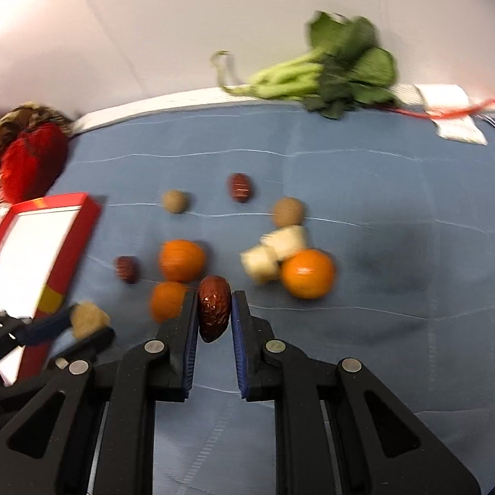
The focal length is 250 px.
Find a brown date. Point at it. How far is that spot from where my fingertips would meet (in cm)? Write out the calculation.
Where the fingertips would meet: pixel (214, 301), depth ≈ 12.9 cm
Brown date: pixel (213, 289), depth ≈ 10.9 cm
Ahead = object depth - fingertip depth = 10.9 - 12.9 = -2.0 cm
Right of the fingertips ≈ -0.1 cm
Down from the fingertips ≈ -1.2 cm
Straight-line distance = √(ahead² + right² + down²) = √((-2.0)² + (-0.1)² + (-1.2)²) = 2.3 cm
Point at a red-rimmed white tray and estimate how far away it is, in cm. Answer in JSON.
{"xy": [24, 274], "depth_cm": 26.9}
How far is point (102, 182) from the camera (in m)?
0.302
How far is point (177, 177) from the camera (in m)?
0.257
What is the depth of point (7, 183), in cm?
33.3
